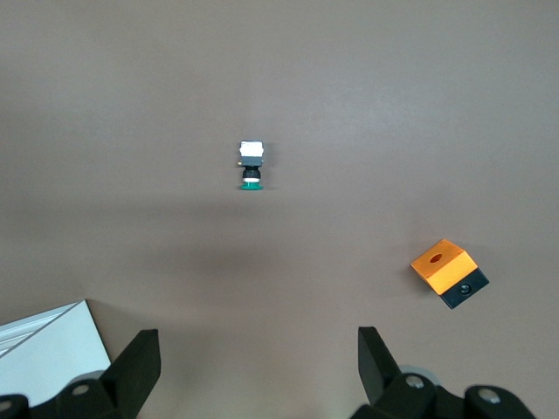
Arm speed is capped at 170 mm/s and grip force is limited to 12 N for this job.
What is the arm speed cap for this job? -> The arm speed is capped at 170 mm/s.
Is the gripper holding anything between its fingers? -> No, nothing is between them.
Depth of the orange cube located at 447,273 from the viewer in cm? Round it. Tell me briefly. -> About 51 centimetres.
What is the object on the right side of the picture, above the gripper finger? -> An orange and black block
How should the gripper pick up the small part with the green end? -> Close the fingers gently around its sides so it doesn't tip or slip.
